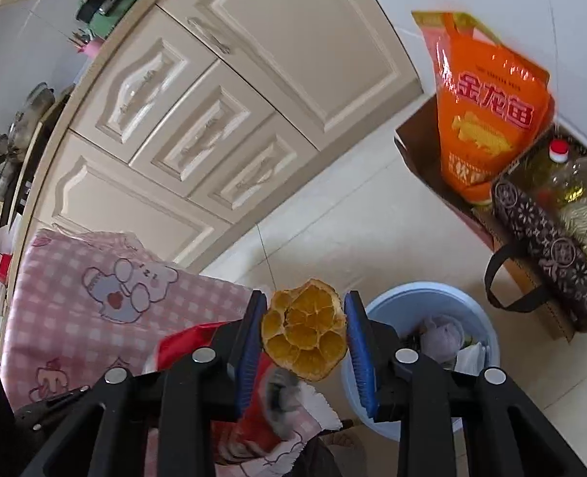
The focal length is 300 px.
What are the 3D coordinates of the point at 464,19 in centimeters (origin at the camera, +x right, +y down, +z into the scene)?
(28.5, -36.6, 33.7)

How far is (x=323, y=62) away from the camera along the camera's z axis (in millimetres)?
707

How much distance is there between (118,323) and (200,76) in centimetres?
62.4

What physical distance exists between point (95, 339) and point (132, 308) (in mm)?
89

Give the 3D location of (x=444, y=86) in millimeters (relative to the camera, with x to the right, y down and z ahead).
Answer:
(286, -288, 465)

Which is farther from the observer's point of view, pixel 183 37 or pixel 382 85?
pixel 382 85

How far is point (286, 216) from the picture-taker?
1060 millimetres

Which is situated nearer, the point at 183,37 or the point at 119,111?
the point at 183,37

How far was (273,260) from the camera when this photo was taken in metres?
1.027

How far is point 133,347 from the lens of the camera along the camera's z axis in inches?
10.07

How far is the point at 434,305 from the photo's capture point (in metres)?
0.477

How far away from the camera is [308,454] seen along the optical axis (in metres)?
0.295

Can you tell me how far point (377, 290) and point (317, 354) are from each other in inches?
27.15

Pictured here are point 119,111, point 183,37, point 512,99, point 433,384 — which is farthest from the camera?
point 119,111

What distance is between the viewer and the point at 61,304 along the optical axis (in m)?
0.236

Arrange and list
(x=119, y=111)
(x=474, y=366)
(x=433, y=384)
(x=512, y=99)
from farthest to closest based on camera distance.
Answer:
(x=119, y=111) > (x=474, y=366) > (x=512, y=99) > (x=433, y=384)

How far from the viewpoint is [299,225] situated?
3.304 ft

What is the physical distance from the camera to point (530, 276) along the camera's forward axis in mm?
311

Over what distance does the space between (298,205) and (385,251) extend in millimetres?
386

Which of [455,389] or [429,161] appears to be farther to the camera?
[429,161]

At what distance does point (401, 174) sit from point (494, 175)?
361 mm

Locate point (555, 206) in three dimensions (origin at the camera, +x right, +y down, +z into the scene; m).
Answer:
(0.388, -0.043, 0.314)

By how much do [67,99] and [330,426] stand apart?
123.7cm
